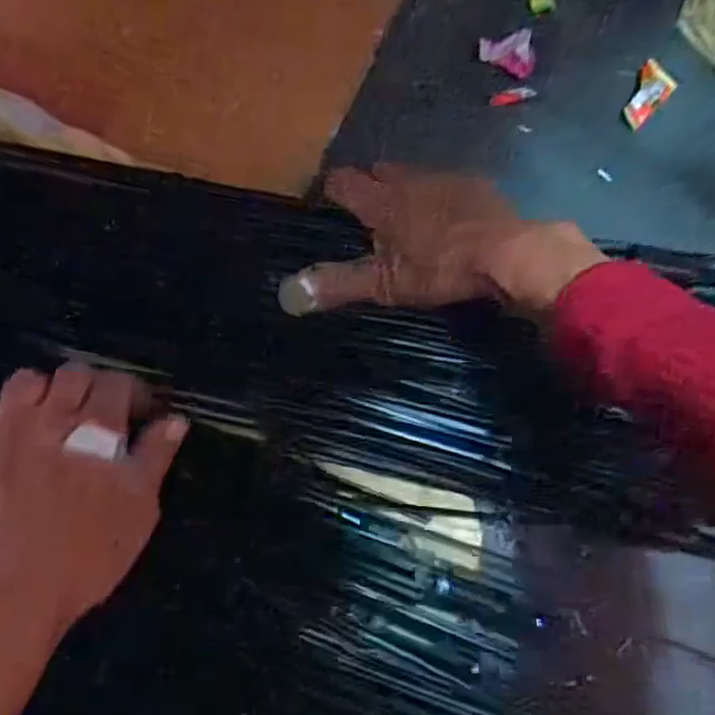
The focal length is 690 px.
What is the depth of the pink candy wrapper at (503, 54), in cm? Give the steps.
Edges: (477, 54), (535, 54)
Physical span ~ 4.1 cm
Span in the image = 535 - 477 = 58 px
Depth = focal length * physical span / span in the image = 690 * 4.1 / 58 = 48.8 cm
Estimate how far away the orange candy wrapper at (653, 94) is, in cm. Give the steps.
Edges: (669, 74), (624, 121)
Physical span ~ 4.7 cm
Span in the image = sqrt((669 - 624)**2 + (121 - 74)**2) = 65 px
Depth = focal length * physical span / span in the image = 690 * 4.7 / 65 = 49.9 cm
